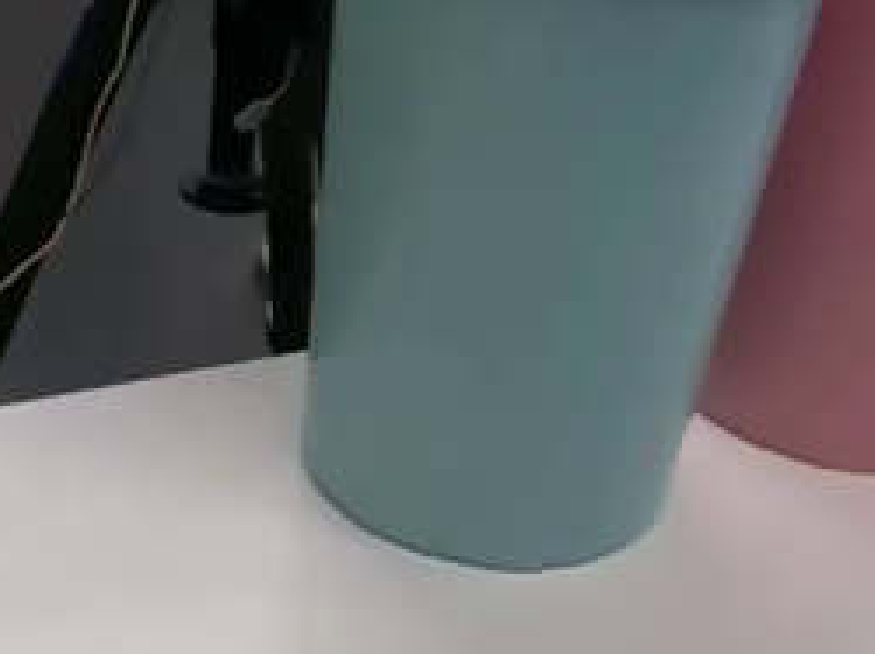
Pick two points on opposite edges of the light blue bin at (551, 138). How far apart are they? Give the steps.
Actual span ≈ 14.3 cm
Edge pixels: (324, 189), (750, 216)
Apparent span = sqrt((750 - 324)^2 + (216 - 189)^2) = 427 px
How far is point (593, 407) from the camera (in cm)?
46.7
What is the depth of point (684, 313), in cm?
45.8
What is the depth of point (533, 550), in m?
0.504
